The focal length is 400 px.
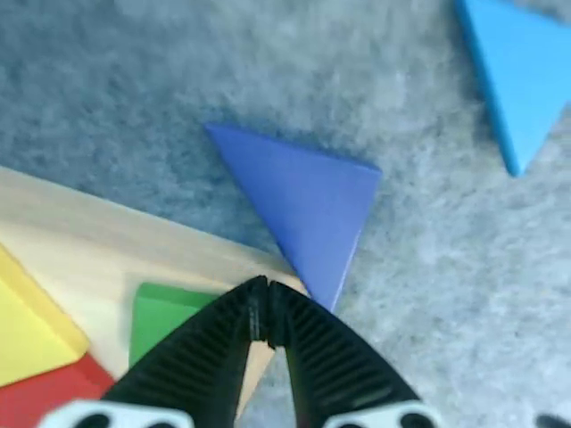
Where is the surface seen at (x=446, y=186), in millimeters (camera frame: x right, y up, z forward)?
(43, 8, 115)

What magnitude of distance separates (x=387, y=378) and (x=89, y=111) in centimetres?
9.8

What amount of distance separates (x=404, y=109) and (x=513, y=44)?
0.089 feet

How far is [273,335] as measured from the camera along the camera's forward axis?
0.111 m

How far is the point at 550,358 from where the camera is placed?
15.1 cm

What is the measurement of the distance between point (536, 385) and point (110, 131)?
0.582ft

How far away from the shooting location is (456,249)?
0.125 meters

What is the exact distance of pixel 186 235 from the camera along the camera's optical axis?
0.121m

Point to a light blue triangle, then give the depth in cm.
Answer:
[513, 71], 9.2 cm

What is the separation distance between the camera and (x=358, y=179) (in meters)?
0.105

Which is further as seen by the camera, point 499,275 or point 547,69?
point 499,275

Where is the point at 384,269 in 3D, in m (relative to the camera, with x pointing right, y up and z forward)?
(0.029, -0.018, 0.130)

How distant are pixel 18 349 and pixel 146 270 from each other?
0.179 ft

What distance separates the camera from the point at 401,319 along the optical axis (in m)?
0.140

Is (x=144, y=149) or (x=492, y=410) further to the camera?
(x=492, y=410)

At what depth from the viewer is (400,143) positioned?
10.9 cm

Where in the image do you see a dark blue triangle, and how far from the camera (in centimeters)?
[303,201], 10.7 centimeters

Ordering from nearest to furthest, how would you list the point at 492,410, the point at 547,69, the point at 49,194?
the point at 547,69
the point at 49,194
the point at 492,410

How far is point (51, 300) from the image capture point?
0.439 ft
